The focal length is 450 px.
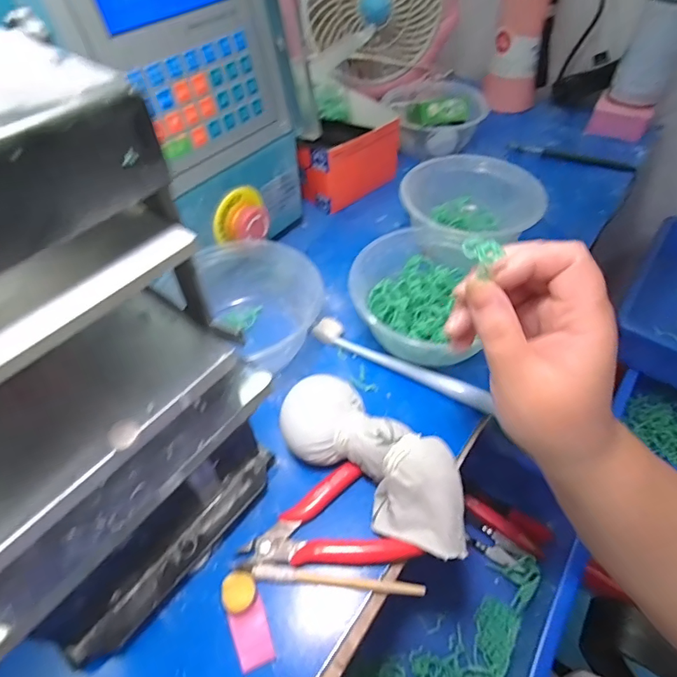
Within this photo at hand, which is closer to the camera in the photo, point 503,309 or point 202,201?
point 503,309

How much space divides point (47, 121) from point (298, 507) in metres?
0.255

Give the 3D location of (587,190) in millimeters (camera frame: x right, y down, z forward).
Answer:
(293, -174, 526)

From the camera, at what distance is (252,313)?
41.1cm

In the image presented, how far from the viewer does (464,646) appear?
37.2 cm

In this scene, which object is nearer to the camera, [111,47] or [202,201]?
[111,47]

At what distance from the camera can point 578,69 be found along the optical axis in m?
0.673

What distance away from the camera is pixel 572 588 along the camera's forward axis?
0.334 m

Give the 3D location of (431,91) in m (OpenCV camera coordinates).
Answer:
(0.135, -0.356, 0.647)

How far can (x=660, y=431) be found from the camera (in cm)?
60.2

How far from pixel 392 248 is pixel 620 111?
1.472 ft

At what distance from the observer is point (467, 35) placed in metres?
0.719

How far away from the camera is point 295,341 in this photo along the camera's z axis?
401 millimetres

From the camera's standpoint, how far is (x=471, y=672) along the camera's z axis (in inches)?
14.12

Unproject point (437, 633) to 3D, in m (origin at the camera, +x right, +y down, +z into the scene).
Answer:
(0.084, 0.251, 0.381)

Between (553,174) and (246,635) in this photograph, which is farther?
(553,174)

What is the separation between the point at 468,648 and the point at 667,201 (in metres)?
0.788

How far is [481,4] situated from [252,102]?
51.6 cm

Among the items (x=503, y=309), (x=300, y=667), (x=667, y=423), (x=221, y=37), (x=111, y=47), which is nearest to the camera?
(x=503, y=309)

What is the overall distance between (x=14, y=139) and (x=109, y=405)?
0.114 m

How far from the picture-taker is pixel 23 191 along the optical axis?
0.380ft

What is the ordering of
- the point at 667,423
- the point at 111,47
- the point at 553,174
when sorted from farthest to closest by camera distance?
the point at 667,423
the point at 553,174
the point at 111,47

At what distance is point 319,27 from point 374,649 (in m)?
0.689
